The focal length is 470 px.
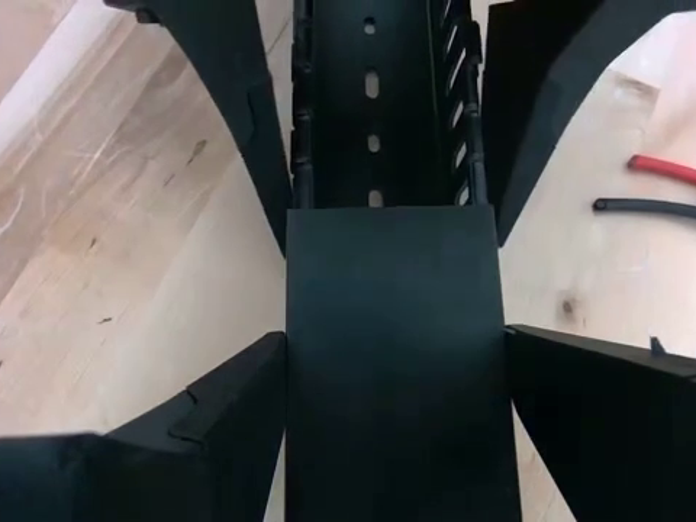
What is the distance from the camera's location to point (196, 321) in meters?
0.15

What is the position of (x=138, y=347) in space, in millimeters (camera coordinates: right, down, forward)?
(-67, 28, 152)

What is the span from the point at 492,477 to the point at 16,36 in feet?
0.73

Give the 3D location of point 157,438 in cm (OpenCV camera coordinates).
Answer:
(-2.4, 2.2, 5.8)

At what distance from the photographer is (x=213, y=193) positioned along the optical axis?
166 millimetres

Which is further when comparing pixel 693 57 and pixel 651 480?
pixel 693 57

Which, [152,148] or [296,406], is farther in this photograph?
[152,148]

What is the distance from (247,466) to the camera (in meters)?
0.07

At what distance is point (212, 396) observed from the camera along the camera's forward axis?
0.07m

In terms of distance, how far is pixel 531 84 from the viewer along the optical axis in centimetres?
12.3

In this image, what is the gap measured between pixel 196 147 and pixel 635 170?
6.34 inches

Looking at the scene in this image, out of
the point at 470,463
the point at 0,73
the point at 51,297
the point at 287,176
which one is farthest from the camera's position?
the point at 0,73

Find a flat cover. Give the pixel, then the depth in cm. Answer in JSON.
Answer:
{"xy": [393, 363], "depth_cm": 10.3}

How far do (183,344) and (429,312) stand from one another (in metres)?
0.09

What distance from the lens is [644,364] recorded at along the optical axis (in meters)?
0.07

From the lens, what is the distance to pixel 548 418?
3.46 inches

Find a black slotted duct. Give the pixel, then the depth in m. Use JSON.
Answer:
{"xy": [379, 102], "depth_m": 0.145}

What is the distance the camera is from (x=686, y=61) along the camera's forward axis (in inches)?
7.30

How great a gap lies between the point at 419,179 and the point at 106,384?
116mm
